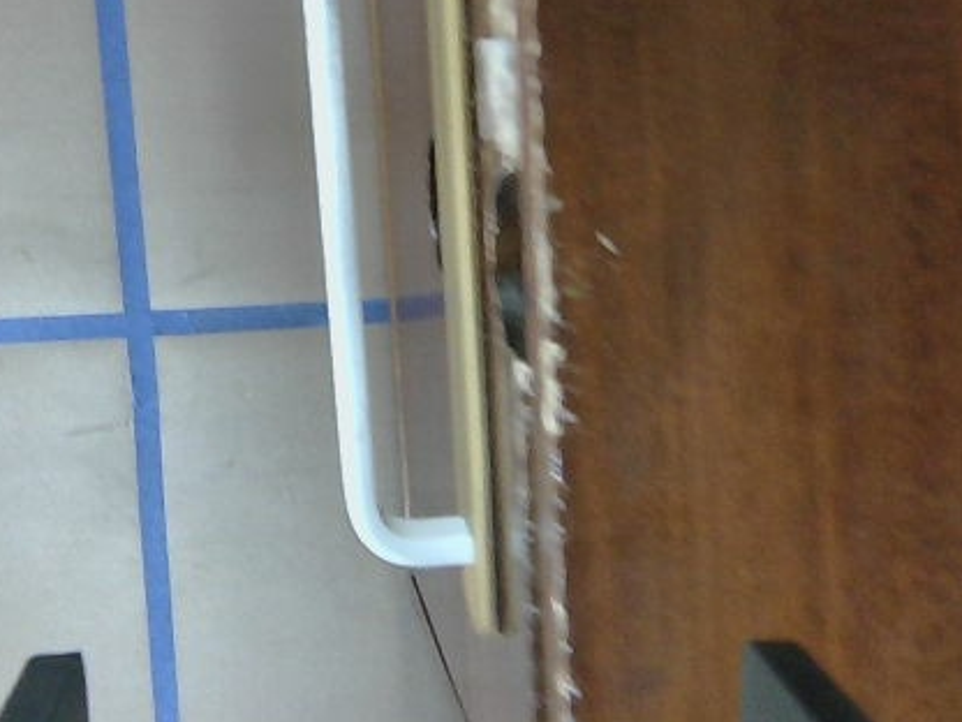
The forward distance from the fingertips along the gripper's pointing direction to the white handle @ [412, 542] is 0.100 metres.
